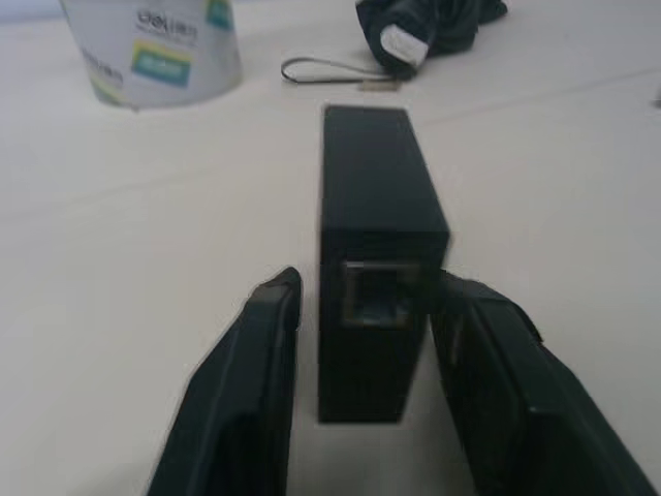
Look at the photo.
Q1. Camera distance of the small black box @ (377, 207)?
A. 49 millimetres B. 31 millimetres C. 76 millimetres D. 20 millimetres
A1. C

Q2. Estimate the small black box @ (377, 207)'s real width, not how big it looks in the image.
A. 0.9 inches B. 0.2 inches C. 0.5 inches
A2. A

